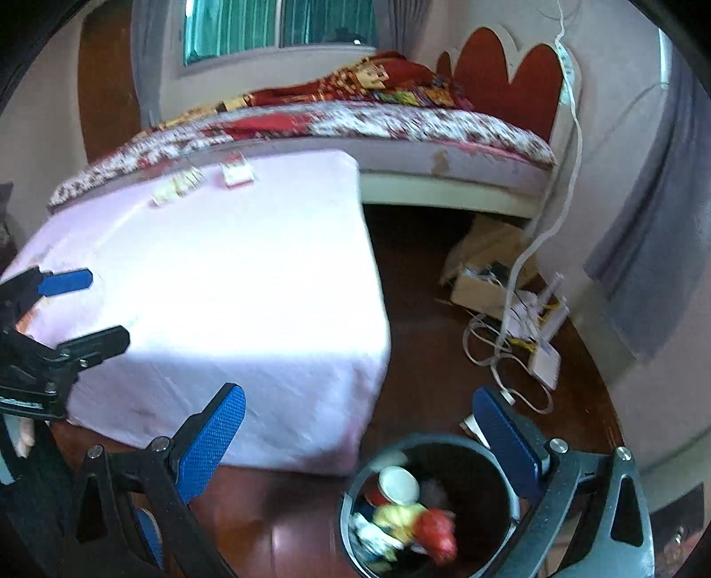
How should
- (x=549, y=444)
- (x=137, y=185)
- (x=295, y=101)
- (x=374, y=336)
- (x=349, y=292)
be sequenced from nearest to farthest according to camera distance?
(x=549, y=444) < (x=374, y=336) < (x=349, y=292) < (x=137, y=185) < (x=295, y=101)

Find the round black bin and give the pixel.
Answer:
(502, 479)

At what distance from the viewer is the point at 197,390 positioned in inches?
9.42

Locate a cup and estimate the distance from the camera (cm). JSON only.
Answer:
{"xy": [398, 485], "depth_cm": 39.2}

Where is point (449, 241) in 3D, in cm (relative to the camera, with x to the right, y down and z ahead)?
(40.0, -28.4, 111.6)

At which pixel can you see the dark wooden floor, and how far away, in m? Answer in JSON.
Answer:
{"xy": [426, 320], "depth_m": 0.809}

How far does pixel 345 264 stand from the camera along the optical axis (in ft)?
0.86

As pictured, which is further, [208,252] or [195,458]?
[208,252]

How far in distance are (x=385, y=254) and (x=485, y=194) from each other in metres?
0.44

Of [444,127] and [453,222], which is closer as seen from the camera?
[444,127]

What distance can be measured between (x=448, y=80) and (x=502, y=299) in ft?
4.15

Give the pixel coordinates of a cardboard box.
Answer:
(484,276)

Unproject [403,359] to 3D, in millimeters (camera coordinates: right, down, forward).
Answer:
(122, 140, 711)

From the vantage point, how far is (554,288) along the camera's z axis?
778mm

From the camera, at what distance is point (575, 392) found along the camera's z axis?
0.62 m

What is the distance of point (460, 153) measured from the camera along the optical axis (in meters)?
0.65

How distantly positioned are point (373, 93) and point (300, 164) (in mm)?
1063

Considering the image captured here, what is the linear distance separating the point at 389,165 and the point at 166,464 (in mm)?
762

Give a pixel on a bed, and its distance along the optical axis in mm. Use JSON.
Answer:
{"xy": [444, 129], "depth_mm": 620}

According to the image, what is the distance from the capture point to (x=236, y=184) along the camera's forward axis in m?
0.42

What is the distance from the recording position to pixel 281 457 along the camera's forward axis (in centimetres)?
41.6

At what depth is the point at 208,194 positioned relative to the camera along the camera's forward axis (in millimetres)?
408
